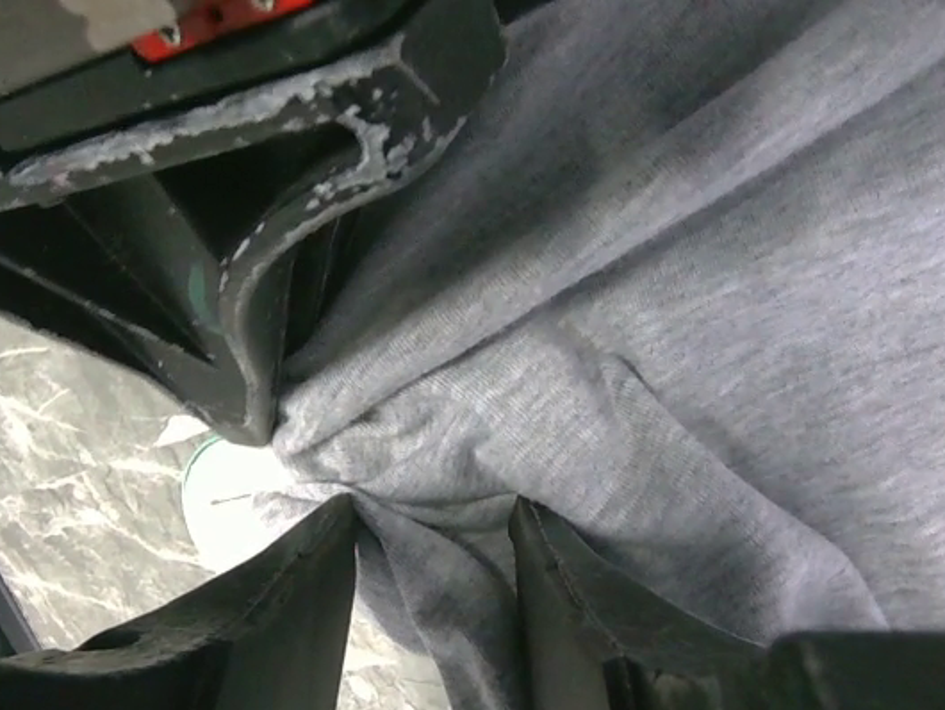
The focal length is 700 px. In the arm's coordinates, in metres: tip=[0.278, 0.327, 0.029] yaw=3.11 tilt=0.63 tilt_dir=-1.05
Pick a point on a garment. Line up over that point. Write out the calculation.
Garment: pixel (687, 304)
Spot straight below the gripper: (432, 511)
Gap right in the picture ≈ 0.047 m
Gap up in the picture ≈ 0.045 m
Picture right, in the arm's axes = (cos(yaw), sin(yaw)) = (cos(3.11), sin(3.11)) = (-1.000, 0.032)
Picture up, in the arm's axes = (-sin(yaw), cos(yaw)) = (-0.032, -1.000)
Move = gap right × picture right + gap up × picture up = 0.047 × (-1.000, 0.032) + 0.045 × (-0.032, -1.000) = (-0.048, -0.043) m
Goal = tip + move = (0.278, 0.327) + (-0.048, -0.043) = (0.230, 0.284) m
Distance to move = √((-0.048)² + (-0.043)²) = 0.064 m
Lined up to begin with (within 0.02 m)? 0.064 ≥ 0.02, so no
